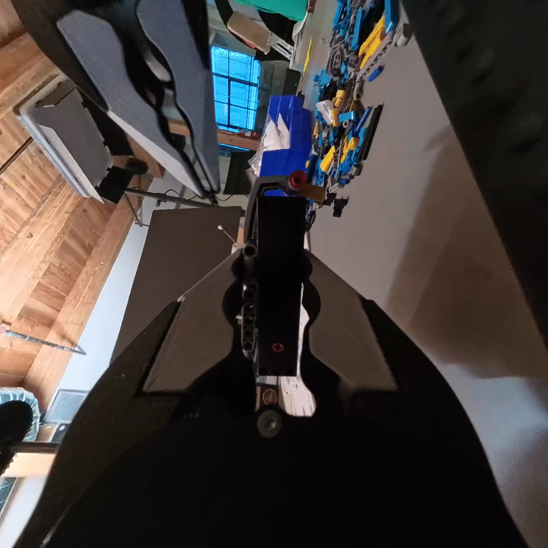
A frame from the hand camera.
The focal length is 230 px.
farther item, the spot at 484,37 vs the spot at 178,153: The spot at 178,153
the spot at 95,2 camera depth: 11.7 cm
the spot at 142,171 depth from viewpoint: 459.6 cm
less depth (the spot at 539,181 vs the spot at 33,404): The spot at 539,181
